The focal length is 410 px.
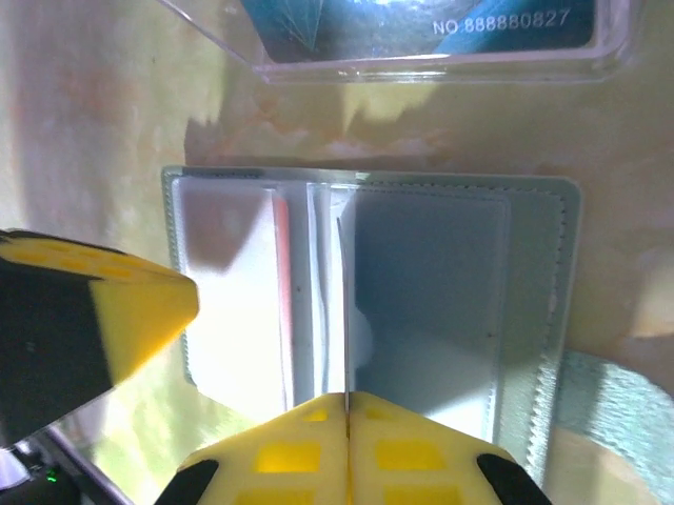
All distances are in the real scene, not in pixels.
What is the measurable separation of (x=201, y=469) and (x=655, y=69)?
0.359 ft

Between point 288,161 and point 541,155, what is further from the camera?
point 288,161

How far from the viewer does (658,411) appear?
3.55 inches

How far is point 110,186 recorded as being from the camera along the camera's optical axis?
224 mm

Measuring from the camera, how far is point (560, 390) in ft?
0.330

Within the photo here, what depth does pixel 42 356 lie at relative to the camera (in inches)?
4.66

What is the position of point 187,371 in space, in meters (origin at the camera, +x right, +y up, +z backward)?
(-0.074, -0.058, -0.198)

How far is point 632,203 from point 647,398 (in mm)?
44

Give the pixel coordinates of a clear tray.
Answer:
(442, 68)

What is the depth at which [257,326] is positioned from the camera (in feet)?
0.499

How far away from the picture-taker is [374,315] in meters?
0.124

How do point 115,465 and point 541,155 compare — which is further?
point 115,465

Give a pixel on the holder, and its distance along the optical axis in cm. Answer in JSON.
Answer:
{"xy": [532, 316], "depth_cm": 9.8}

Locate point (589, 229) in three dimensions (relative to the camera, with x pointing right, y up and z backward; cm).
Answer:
(5.7, 0.5, -9.2)

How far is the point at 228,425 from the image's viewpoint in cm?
20.0

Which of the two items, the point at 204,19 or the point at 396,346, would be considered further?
the point at 204,19

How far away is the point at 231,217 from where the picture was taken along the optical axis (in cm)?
14.8

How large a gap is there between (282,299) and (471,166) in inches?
2.99

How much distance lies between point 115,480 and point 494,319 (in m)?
0.343
